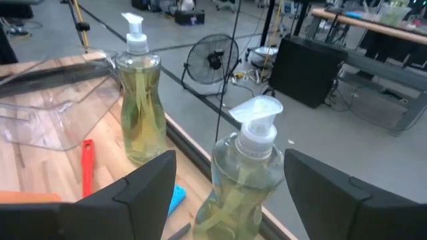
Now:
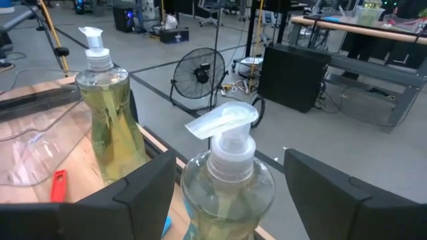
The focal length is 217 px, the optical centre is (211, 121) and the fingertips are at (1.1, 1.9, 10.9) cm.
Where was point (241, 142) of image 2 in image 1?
[266, 128]
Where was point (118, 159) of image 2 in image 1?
[144, 135]
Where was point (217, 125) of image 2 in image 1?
[249, 113]
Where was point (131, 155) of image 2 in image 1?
[154, 132]
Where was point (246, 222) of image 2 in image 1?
[259, 190]
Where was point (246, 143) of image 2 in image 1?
[269, 130]
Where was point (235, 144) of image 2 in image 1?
[260, 129]
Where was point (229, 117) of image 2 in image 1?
[260, 108]
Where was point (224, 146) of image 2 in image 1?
[252, 129]
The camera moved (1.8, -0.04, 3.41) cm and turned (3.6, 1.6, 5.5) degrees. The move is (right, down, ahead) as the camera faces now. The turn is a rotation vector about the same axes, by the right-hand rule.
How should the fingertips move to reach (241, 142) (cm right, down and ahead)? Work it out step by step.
Same point in image 1: (266, 128)
Lens distortion: small
With the camera's turn undone = (266, 128) rotated by (-3.6, -1.6, -5.5) degrees = (261, 137)
Shift in x = 261 - 241 = 20 px
Pixels from centre = 261 - 211 = 50 px
Depth = (focal length · move right - pixels from centre · move ahead) / shift = (217 · 1.8 - 50 · 3.41) / 20 = (390.6 - 170.5) / 20 = 220.1 / 20 = 11.0 cm
Right of the camera = (x - centre x) · depth / focal length = (241 - 211) · 11.0 / 217 = 1.5 cm
Down from the camera = (y - centre y) · depth / focal length = (142 - 121) · 11.0 / 217 = 1.1 cm
From the fingertips = (right, down, depth) - fingertips = (1.5, 1.1, 11.0) - (1.1, 1.9, 10.9) = (0.4, -0.8, 0.1) cm
Between the fingers? yes
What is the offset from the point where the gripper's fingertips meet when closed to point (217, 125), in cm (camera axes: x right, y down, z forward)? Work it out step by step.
Same point in image 1: (249, 113)
Lens distortion: small
With the camera's turn undone = (249, 113) rotated by (-3.6, -1.6, -5.5) degrees = (242, 123)
Shift in x = 242 - 217 = 25 px
Pixels from centre = 242 - 211 = 31 px
Depth = (focal length · move right - pixels from centre · move ahead) / shift = (217 · 1.8 - 31 · 3.41) / 25 = (390.6 - 105.71) / 25 = 284.89 / 25 = 11.4 cm
Right of the camera = (x - centre x) · depth / focal length = (217 - 211) · 11.4 / 217 = 0.3 cm
Down from the camera = (y - centre y) · depth / focal length = (125 - 121) · 11.4 / 217 = 0.2 cm
From the fingertips = (right, down, depth) - fingertips = (0.3, 0.2, 11.4) - (1.1, 1.9, 10.9) = (-0.8, -1.7, 0.5) cm
Between the fingers? maybe
